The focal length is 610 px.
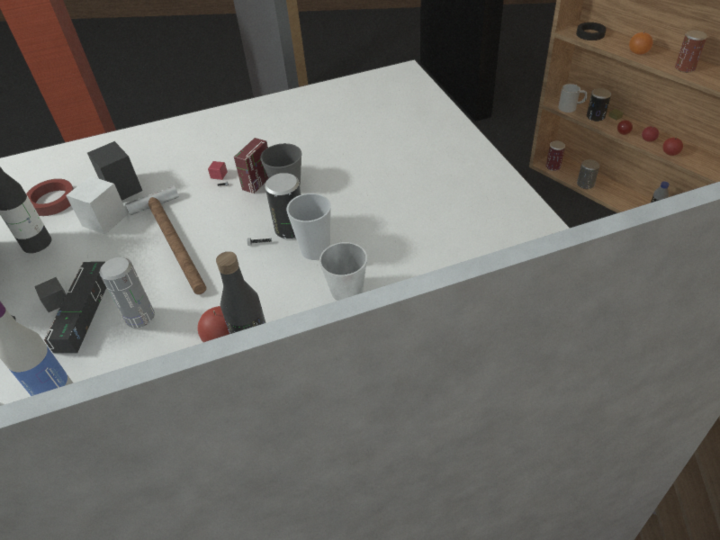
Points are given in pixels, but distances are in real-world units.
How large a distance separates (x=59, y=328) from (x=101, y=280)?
0.129 metres

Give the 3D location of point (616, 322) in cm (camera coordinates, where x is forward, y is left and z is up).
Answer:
(64.4, -27.0, -5.6)

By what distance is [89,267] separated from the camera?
1.158 metres

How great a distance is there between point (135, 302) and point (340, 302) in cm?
67.1

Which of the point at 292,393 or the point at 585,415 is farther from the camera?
the point at 585,415

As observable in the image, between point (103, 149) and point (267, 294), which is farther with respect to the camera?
point (103, 149)

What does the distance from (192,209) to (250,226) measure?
0.151m

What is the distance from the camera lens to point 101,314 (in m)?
1.127

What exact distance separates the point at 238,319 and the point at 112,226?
0.528 m

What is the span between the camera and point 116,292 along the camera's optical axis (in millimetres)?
1027

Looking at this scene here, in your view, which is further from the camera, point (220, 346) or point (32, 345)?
point (32, 345)

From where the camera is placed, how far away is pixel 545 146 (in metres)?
2.785

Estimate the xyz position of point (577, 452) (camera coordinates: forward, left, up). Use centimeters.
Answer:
(86.2, -30.7, -25.7)

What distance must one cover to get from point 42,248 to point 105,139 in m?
0.396

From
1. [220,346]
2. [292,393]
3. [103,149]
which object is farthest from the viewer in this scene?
[103,149]

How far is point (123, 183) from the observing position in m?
1.339

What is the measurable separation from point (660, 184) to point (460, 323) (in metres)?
2.320

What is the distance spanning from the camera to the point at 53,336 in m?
1.046

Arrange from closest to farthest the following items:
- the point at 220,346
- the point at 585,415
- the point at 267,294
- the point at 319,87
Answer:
1. the point at 220,346
2. the point at 585,415
3. the point at 267,294
4. the point at 319,87

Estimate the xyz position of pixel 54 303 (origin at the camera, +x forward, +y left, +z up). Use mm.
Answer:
(1133, 566, -63)

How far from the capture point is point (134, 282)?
1.034m

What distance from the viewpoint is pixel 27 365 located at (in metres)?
0.899

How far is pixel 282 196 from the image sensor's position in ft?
3.784
